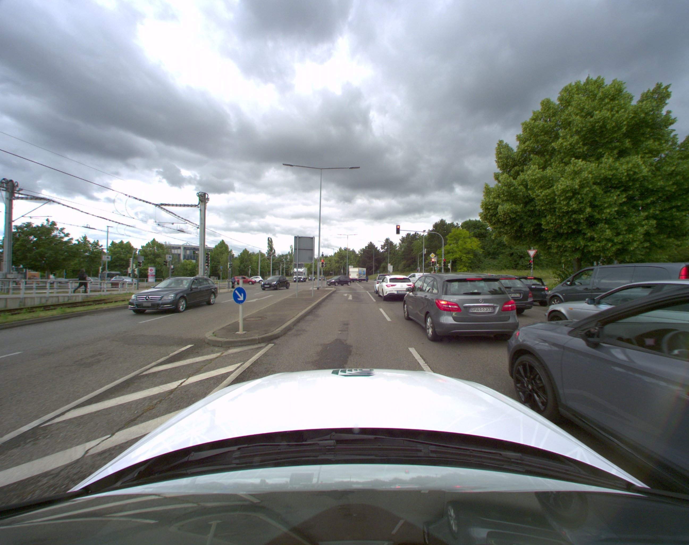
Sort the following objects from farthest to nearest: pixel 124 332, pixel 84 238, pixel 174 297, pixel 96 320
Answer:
pixel 84 238, pixel 174 297, pixel 96 320, pixel 124 332

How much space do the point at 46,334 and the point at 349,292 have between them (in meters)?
16.4

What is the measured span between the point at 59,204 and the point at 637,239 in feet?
122

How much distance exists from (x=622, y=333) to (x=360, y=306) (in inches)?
395

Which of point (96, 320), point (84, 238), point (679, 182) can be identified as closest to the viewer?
point (96, 320)

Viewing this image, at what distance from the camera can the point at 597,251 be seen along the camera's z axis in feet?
41.5

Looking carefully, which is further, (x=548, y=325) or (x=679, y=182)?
(x=679, y=182)

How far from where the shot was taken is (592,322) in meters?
2.33

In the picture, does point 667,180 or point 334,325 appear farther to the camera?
point 667,180

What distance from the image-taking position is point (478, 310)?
5.26m

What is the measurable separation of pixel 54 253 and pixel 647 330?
4182cm

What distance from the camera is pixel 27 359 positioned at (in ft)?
15.6

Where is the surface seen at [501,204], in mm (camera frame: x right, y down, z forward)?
(8841, -3827, 15001)

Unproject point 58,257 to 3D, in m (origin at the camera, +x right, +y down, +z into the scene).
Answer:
(-30.80, -1.40, 27.25)

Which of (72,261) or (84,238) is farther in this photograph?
(84,238)

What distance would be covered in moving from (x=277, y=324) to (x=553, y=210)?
48.9 feet

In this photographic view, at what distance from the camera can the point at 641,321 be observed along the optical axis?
2415 millimetres

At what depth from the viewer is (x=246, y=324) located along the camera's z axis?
260 inches

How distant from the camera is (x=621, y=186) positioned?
489 inches

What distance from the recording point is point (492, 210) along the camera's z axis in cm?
1520

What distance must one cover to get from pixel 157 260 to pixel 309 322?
239 ft

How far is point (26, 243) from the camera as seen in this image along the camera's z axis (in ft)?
84.3

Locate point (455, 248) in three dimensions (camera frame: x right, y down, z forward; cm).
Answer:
(2641, -560, 6417)
